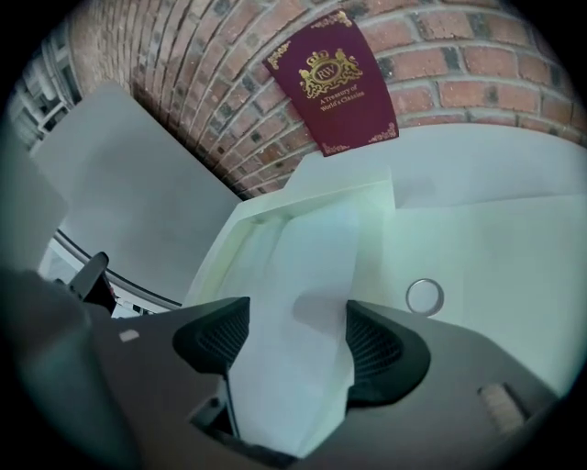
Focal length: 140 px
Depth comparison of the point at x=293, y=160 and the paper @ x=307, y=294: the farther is the point at x=293, y=160.
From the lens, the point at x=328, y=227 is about 16cm away.
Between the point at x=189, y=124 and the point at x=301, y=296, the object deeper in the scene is the point at x=189, y=124.
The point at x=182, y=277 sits 40cm from the camera.
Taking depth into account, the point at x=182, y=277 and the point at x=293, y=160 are 54cm apart.
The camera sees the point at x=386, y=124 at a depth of 17cm.
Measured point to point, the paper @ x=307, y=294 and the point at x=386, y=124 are 27cm apart.
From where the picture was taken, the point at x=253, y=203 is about 21cm away.
